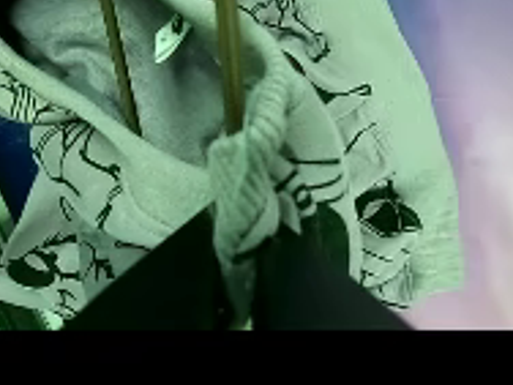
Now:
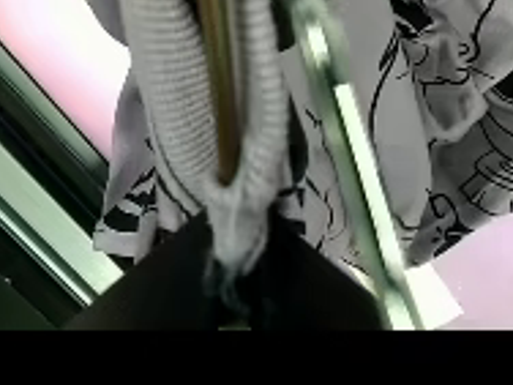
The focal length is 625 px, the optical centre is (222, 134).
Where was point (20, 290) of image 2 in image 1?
out of view
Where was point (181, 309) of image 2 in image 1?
on the gripper
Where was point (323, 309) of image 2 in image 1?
on the gripper
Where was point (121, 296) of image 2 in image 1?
on the gripper
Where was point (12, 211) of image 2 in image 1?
out of view
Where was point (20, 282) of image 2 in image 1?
out of view
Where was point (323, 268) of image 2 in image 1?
on the gripper
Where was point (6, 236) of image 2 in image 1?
out of view
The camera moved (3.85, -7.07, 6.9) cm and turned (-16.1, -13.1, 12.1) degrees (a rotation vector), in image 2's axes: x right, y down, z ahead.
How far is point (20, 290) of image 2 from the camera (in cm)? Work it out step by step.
In image 1: out of view, so can't triangulate
Estimated depth ≈ 43.0 cm
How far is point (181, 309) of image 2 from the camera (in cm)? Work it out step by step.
In image 1: it moves with the camera, so can't triangulate
Estimated depth ≈ 12.7 cm
